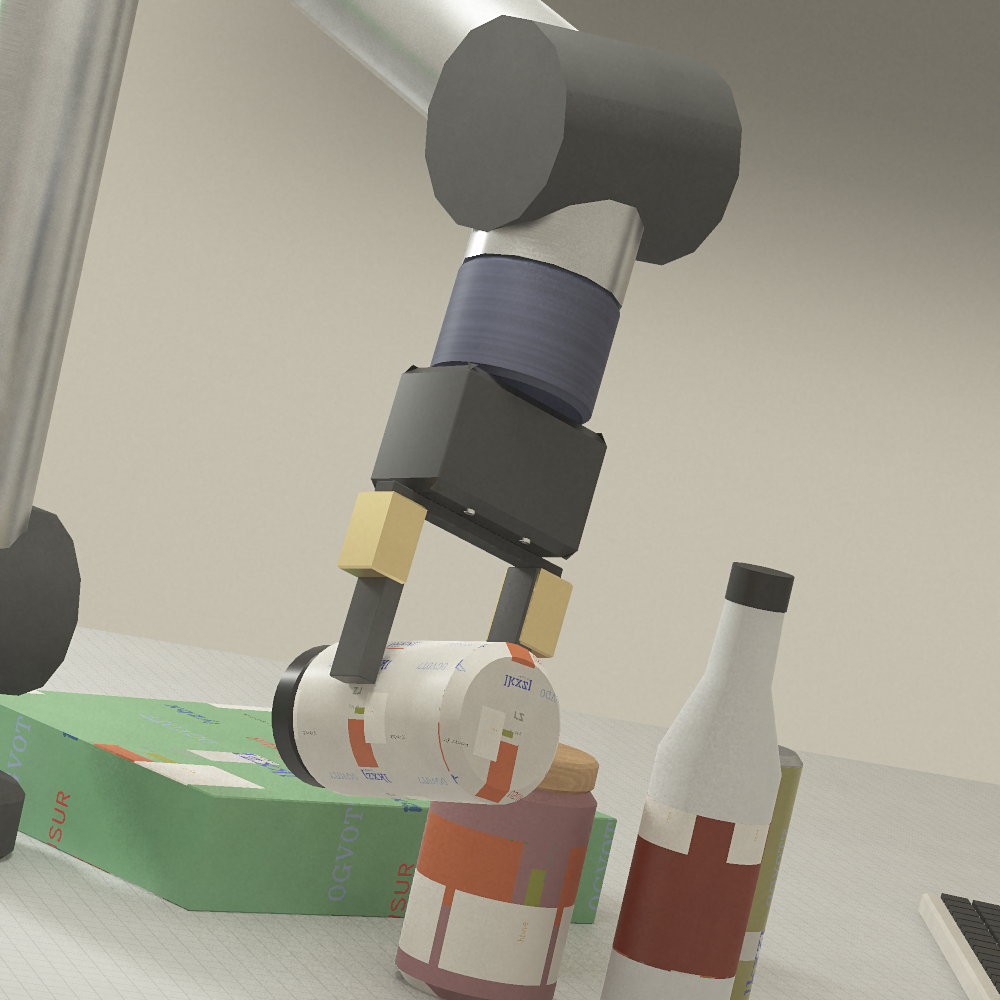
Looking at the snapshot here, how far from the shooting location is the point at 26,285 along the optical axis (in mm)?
2093

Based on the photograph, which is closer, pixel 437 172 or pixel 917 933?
pixel 437 172

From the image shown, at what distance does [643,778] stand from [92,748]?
0.73 meters

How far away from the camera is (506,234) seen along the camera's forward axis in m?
1.87

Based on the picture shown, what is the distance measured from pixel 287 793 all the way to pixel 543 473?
361mm

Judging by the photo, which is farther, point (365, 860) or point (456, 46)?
point (365, 860)

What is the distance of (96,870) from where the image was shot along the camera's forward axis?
2.17 m

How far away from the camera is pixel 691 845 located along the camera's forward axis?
2.02 metres

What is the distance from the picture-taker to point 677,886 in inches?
79.81

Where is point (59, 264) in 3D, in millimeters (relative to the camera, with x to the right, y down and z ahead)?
(-213, -114, 2101)

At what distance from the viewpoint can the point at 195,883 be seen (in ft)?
6.95

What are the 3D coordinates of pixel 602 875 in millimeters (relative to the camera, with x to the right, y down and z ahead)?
(55, 200, 2312)

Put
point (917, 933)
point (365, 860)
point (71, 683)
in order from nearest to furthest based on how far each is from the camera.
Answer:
point (365, 860), point (917, 933), point (71, 683)

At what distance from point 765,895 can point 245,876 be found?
257 millimetres

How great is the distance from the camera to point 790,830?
277.5cm

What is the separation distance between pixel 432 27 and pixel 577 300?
0.15 meters

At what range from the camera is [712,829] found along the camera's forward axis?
6.638ft
